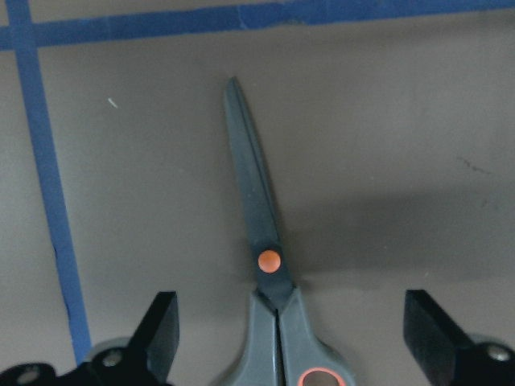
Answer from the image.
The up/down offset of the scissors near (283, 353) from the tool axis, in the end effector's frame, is 21 mm down.
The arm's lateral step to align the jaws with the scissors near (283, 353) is 1 mm left.
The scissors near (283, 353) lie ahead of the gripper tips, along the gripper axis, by 16 mm.
